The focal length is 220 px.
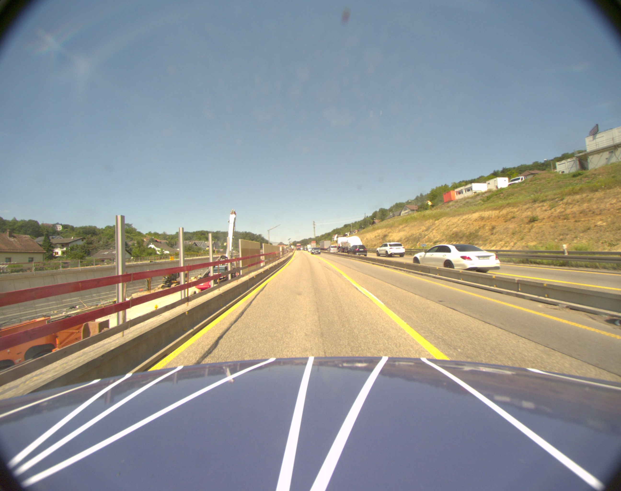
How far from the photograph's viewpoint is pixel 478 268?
9003 mm

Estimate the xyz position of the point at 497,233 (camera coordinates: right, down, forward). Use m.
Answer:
(19.20, -1.51, 22.58)

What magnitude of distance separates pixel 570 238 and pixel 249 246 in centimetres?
3343

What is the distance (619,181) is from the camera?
17.3 m

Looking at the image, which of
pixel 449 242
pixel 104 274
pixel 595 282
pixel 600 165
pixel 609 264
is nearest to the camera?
pixel 595 282

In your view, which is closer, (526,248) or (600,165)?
(526,248)

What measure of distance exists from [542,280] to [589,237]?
11.0 meters

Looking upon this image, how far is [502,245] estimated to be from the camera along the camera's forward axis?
66.1 feet

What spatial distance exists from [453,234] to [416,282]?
2493cm

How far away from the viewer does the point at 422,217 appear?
47.5 m

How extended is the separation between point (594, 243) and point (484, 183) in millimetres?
48091

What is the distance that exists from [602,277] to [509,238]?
1309 centimetres

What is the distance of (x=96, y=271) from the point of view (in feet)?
103

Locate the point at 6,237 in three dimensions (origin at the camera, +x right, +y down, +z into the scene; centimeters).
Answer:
(-6881, -244, 4920)

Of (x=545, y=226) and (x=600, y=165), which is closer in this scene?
(x=545, y=226)

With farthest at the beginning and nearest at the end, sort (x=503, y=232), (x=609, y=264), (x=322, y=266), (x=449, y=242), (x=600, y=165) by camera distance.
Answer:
1. (x=600, y=165)
2. (x=449, y=242)
3. (x=503, y=232)
4. (x=322, y=266)
5. (x=609, y=264)

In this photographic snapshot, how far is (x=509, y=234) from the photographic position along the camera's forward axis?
68.8 feet

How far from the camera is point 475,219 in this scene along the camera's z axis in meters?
28.9

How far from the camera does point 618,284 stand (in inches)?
307

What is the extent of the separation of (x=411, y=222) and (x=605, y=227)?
116 ft

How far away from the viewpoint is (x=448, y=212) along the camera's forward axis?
39.4 m

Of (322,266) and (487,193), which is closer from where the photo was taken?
(322,266)

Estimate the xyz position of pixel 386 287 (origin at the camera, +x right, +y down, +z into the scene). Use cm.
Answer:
(289, 152, 840)
